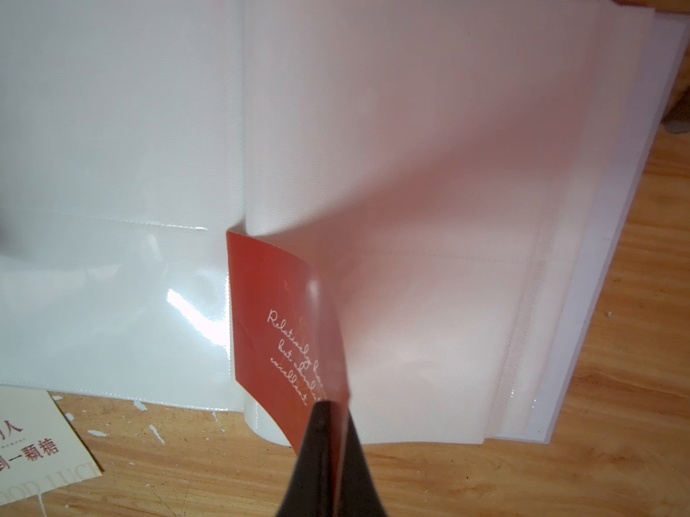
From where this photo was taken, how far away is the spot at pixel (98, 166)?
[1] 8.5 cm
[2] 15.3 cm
2
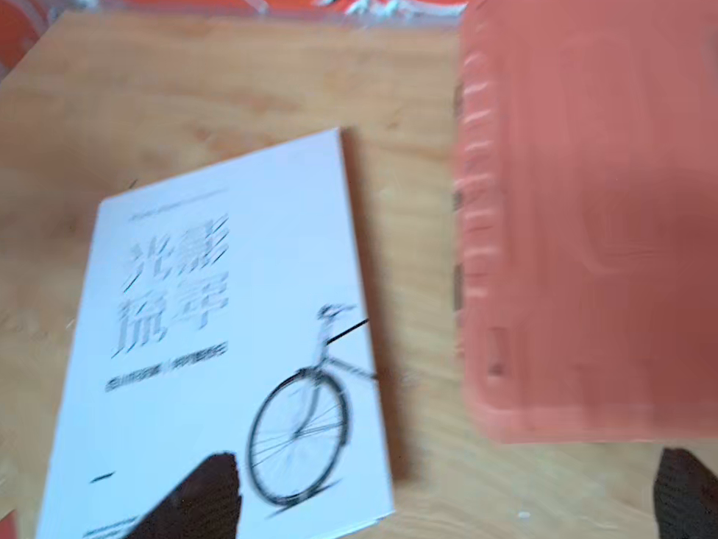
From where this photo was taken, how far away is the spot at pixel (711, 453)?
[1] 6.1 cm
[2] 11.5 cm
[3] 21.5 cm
3
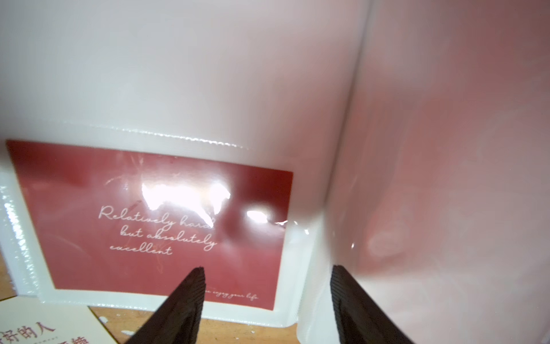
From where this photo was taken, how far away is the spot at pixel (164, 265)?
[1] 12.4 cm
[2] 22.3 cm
1
